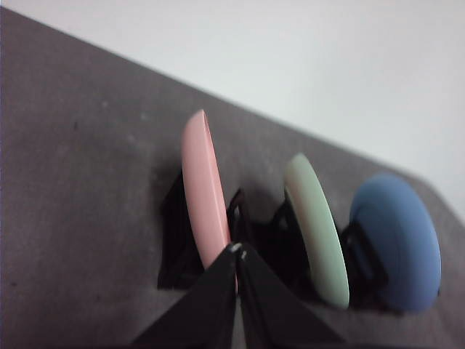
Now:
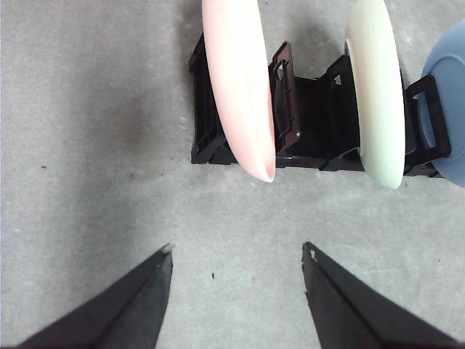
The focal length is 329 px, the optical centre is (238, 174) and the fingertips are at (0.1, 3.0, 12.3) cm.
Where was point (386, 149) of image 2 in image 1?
[329, 261]
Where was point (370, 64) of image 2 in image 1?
[304, 196]
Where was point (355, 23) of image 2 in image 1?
[290, 175]
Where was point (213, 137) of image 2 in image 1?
[182, 252]
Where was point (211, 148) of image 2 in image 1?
[177, 269]
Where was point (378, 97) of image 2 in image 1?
[315, 220]
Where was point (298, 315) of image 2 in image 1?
out of view
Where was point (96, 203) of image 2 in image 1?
[59, 321]
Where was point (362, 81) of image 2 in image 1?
[301, 211]
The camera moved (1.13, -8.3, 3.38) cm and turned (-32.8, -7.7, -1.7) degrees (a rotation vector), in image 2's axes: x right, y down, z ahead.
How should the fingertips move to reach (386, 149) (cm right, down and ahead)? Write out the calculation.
In image 1: (329, 261)
Lens distortion: small
Without the rotation = (329, 261) rotated by (32.8, 7.7, 1.7) degrees = (382, 70)
Parallax in y = 70 − 149 = -79 px
Pixels from centre = 70 − 174 = -104 px
Depth = (focal length × move down − pixels from centre × move ahead) ÷ parallax = (329 × (-8.3) − (-104) × 3.38) ÷ (-79) = (-2730.7 − (-351.52)) ÷ (-79) = -2379.18 ÷ (-79) = 30.1 cm
Right of the camera = (x − centre x) × depth ÷ focal length = (386 − 238) × 30.1 ÷ 329 = 13.5 cm
Down from the camera = (y − centre y) × depth ÷ focal length = (149 − 174) × 30.1 ÷ 329 = -2.3 cm
Offset = (right, down, depth) − fingertips = (13.5, -2.3, 30.1) − (0.1, 3.0, 12.3) = (13.4, -5.3, 17.8) cm
Between the fingers? no
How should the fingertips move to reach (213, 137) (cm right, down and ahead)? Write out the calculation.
In image 1: (182, 252)
Lens distortion: small
Without the rotation = (182, 252) rotated by (32.8, 7.7, 1.7) degrees = (227, 57)
Parallax in y = 57 − 137 = -80 px
Pixels from centre = 57 − 174 = -117 px
Depth = (focal length × move down − pixels from centre × move ahead) ÷ parallax = (329 × (-8.3) − (-117) × 3.38) ÷ (-80) = (-2730.7 − (-395.46)) ÷ (-80) = -2335.24 ÷ (-80) = 29.2 cm
Right of the camera = (x − centre x) × depth ÷ focal length = (213 − 238) × 29.2 ÷ 329 = -2.2 cm
Down from the camera = (y − centre y) × depth ÷ focal length = (137 − 174) × 29.2 ÷ 329 = -3.3 cm
Offset = (right, down, depth) − fingertips = (-2.2, -3.3, 29.2) − (0.1, 3.0, 12.3) = (-2.3, -6.3, 16.9) cm
Between the fingers? no
